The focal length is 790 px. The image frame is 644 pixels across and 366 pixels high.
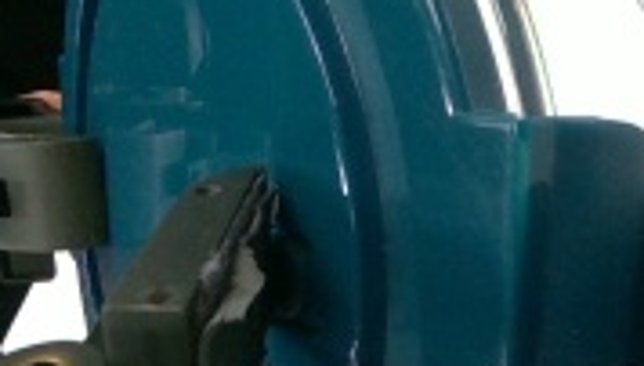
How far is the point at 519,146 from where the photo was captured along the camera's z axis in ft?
0.211

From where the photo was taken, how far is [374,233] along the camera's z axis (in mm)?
85

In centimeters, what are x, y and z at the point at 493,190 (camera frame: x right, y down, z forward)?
(1.5, 0.1, 6.7)

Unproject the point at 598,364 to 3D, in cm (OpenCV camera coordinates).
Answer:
(2.6, 1.7, 7.1)

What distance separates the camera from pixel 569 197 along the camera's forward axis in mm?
67

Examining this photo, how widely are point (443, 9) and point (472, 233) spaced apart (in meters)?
0.021

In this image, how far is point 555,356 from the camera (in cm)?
6.9

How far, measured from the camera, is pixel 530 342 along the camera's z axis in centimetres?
6.8

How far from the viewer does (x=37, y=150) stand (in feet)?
0.593

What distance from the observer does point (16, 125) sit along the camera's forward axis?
0.235 metres

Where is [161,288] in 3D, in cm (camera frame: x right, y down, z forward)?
(-1.4, 0.9, 7.1)

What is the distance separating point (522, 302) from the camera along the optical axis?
0.218 ft

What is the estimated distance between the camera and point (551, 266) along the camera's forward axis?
0.067 metres
